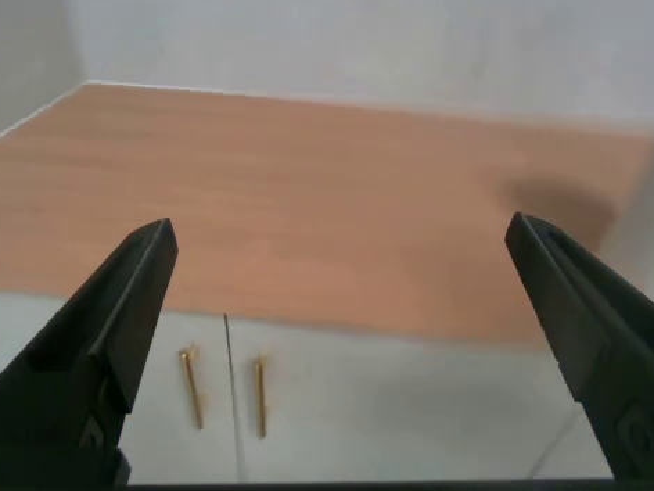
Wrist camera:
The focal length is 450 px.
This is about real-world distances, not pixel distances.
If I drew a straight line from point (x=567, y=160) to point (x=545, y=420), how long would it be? 17.6 inches
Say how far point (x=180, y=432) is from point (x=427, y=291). Approximately 17.2 inches.
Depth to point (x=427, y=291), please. I'd estimate 19.0 inches.
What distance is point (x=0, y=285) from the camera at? The depth is 17.9 inches.
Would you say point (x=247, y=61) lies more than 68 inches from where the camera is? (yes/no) no
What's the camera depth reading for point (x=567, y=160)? Close to 30.8 inches.
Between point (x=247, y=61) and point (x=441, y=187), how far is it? Roughly 20.1 inches.
